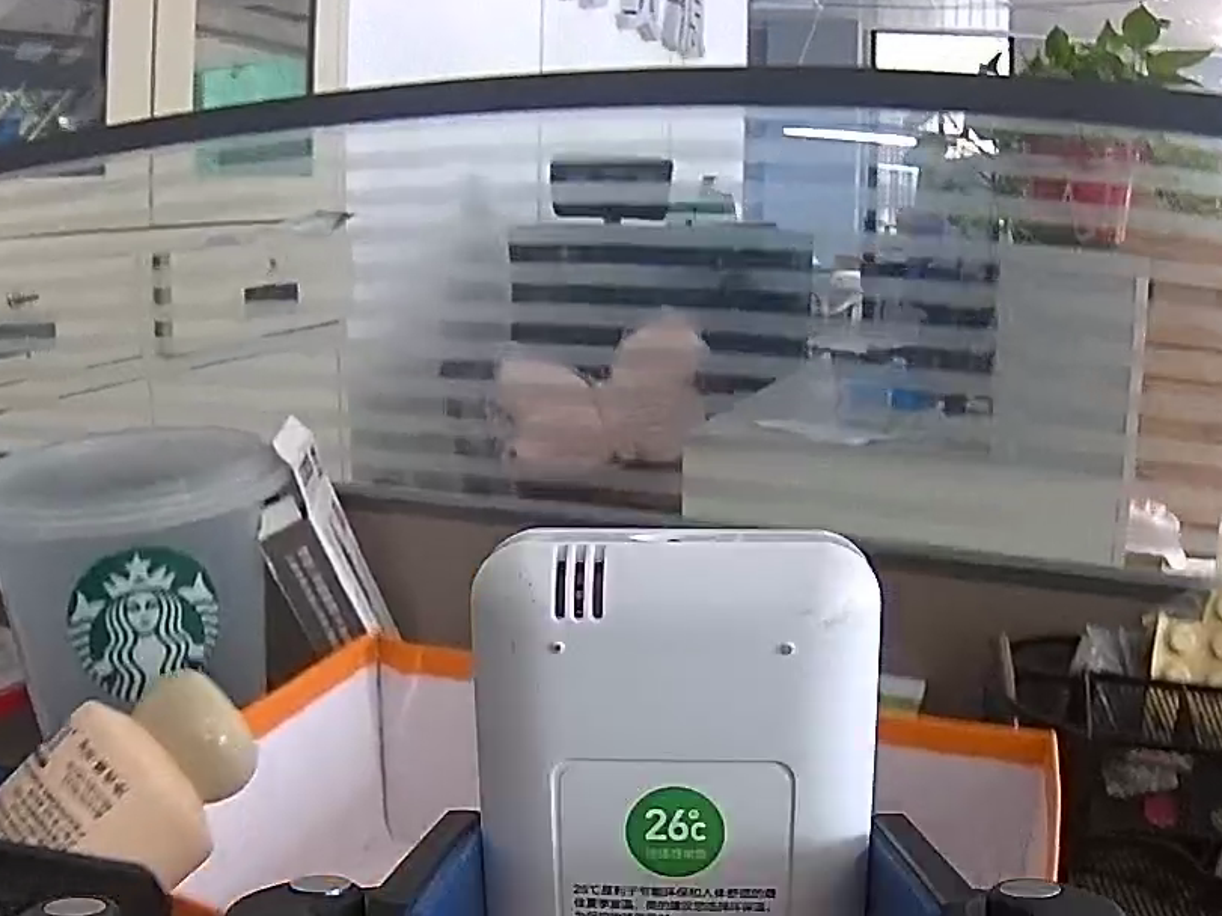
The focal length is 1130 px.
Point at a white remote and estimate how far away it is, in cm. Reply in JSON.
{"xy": [677, 806], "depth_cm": 11.8}
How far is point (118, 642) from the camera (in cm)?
44.3
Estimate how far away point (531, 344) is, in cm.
54.8
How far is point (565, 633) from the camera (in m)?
0.116
